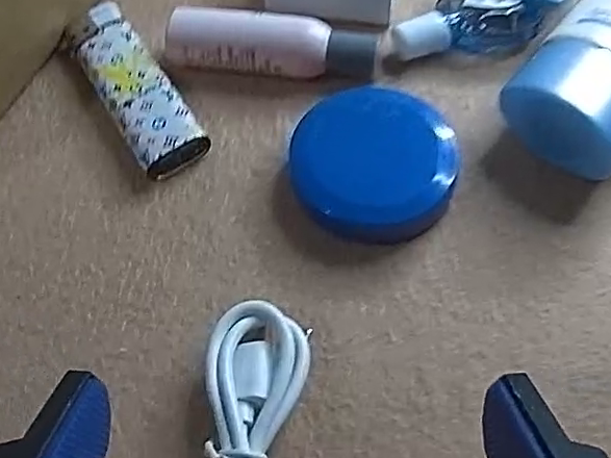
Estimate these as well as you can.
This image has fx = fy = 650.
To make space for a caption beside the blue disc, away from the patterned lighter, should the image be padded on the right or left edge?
right

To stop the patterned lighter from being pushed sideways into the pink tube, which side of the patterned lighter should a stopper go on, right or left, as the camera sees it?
right

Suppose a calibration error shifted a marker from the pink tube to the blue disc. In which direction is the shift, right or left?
right

